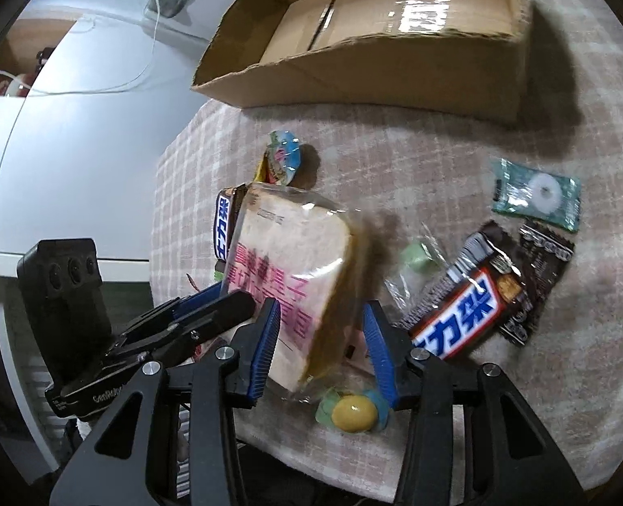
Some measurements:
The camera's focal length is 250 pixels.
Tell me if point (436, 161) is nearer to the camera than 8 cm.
No

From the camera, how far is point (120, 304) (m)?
0.454 m or so.

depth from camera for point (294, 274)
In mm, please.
I'd estimate 122 mm.

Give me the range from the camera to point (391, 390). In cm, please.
6.4 cm or so.

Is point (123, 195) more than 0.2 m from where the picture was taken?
Yes

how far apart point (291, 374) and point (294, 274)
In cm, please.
Straight line: 5.6 cm.

